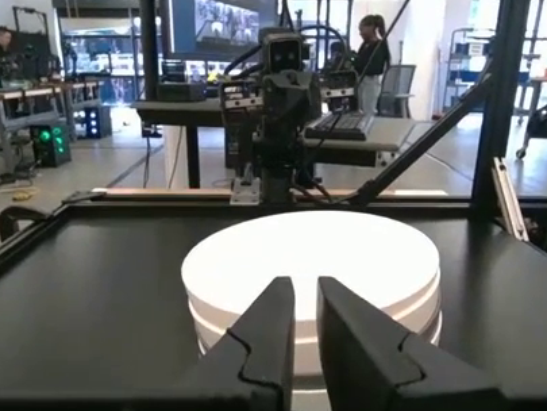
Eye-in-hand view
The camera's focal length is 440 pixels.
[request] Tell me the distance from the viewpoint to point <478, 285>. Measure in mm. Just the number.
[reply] 520
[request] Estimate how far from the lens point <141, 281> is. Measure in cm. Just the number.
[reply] 52.5
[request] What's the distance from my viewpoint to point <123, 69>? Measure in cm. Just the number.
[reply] 557.2
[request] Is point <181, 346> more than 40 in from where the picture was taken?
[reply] no
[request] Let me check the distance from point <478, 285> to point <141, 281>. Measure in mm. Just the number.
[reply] 406
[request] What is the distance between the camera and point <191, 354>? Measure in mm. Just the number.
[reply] 392
